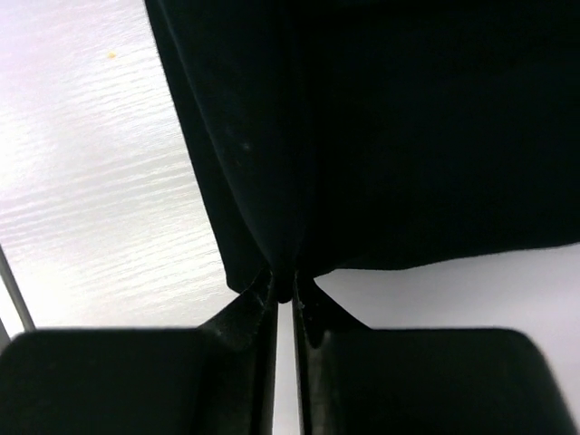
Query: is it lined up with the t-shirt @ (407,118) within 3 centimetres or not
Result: no
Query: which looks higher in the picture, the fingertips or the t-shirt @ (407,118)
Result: the t-shirt @ (407,118)
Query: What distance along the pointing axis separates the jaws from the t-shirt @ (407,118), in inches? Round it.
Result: 2
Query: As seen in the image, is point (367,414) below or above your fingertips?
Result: below
